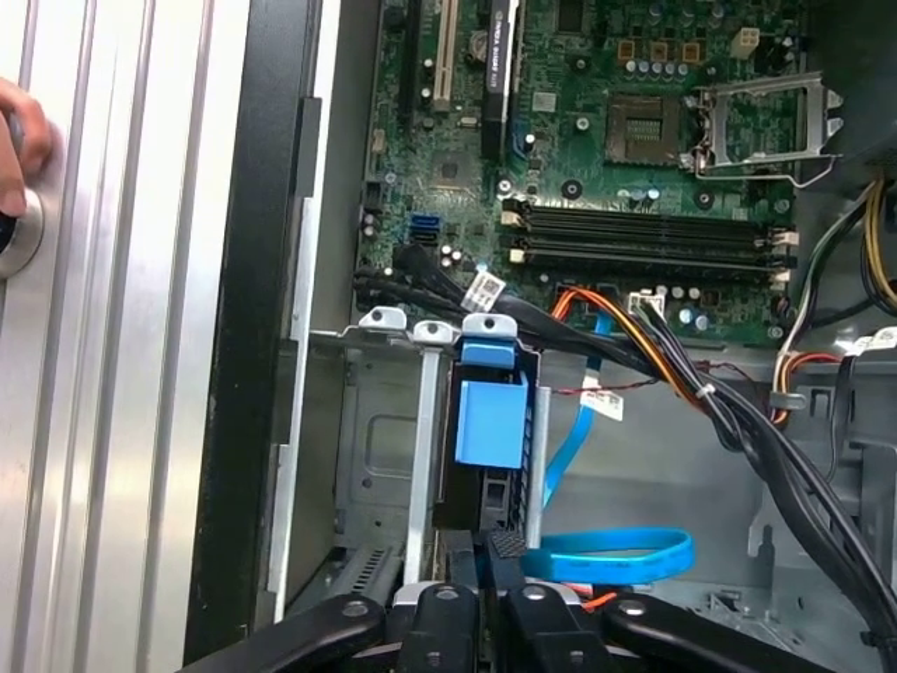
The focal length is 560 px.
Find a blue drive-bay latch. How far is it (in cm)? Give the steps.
Pixel: (494, 405)
Endpoints: (490, 466), (497, 318)
Apparent size = √((497 - 490)² + (466 - 318)²) = 148 px
Physical size ≈ 4.7 cm
Depth = focal length · physical size / apparent size = 560 · 4.7 / 148 = 17.8 cm
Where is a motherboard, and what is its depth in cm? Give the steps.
Pixel: (540, 126)
Endpoints: (368, 148), (778, 173)
Apparent size = √((778 - 368)² + (173 - 148)²) = 411 px
Physical size ≈ 23.0 cm
Depth = focal length · physical size / apparent size = 560 · 23.0 / 411 = 31.3 cm
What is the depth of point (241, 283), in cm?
16.5
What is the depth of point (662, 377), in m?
0.264
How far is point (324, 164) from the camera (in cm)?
17.3
